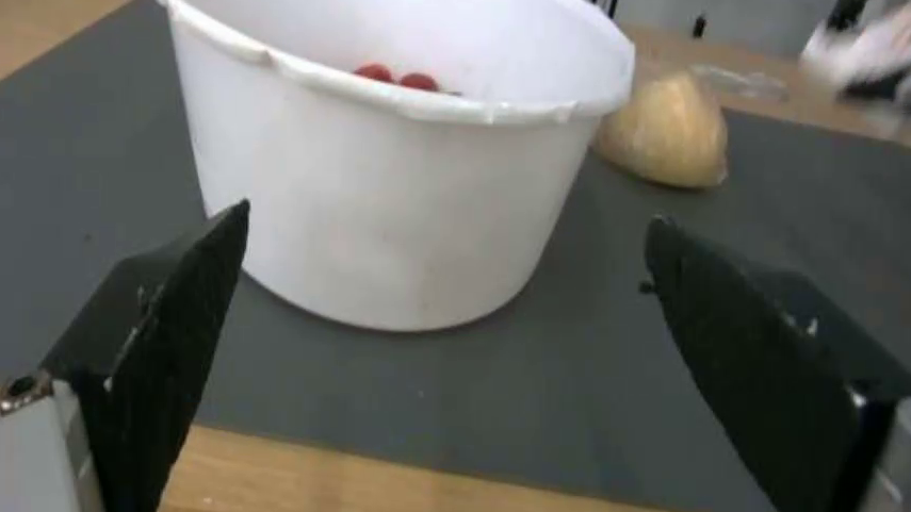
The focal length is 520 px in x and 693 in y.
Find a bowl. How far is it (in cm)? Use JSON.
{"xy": [386, 136], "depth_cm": 17.2}
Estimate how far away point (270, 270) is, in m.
0.225
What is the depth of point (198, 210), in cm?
27.0
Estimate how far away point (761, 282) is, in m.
0.093
